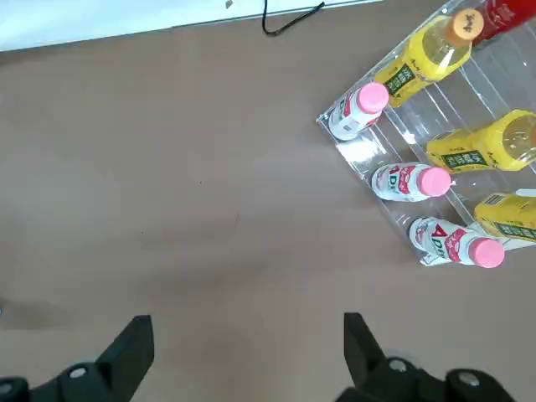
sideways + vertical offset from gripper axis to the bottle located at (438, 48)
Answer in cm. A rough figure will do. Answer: Right: 19 centimeters, up: 20 centimeters
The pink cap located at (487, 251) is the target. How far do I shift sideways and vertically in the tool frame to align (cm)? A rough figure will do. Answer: Right: 30 centimeters, down: 4 centimeters
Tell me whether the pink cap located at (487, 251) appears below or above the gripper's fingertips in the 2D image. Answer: Above
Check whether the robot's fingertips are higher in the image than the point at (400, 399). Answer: Yes
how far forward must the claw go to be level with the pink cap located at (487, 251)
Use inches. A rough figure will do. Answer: 11 inches
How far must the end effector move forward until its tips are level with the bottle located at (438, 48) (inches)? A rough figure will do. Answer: 8 inches
